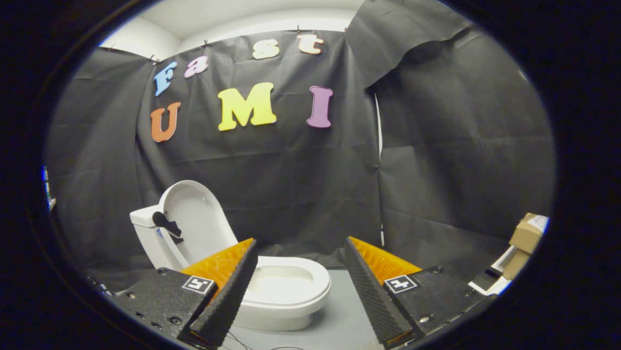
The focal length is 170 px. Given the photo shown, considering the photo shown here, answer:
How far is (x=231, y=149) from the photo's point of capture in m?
1.035

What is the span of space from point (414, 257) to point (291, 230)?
84.5cm

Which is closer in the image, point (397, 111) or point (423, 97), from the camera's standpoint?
point (423, 97)

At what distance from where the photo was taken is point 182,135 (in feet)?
3.204

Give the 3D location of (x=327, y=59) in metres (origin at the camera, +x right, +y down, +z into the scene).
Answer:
(0.139, -0.966, 0.988)

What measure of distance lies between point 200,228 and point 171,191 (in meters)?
0.216

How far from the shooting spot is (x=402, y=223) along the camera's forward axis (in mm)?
739

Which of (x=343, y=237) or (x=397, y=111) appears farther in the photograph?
(x=343, y=237)

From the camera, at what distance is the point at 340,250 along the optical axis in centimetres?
117.6

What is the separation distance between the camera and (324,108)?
103.2 cm

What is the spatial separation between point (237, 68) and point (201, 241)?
1.263 metres

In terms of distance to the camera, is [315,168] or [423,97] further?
[315,168]

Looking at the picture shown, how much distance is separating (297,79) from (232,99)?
471 mm

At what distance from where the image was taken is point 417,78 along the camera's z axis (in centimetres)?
54.4

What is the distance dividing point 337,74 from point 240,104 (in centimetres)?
70.5

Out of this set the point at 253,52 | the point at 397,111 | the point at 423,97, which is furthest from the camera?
the point at 253,52

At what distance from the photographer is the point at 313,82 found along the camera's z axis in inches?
39.95

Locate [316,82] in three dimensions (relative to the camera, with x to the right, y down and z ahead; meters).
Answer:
(0.047, -0.720, 1.015)

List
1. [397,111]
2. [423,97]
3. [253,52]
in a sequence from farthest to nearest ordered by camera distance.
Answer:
[253,52]
[397,111]
[423,97]

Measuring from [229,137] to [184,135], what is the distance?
398mm

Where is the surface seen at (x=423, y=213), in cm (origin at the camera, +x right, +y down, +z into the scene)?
(49.9, 19.3, 62.1)

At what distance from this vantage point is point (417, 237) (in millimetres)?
634

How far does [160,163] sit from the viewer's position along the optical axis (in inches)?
38.02
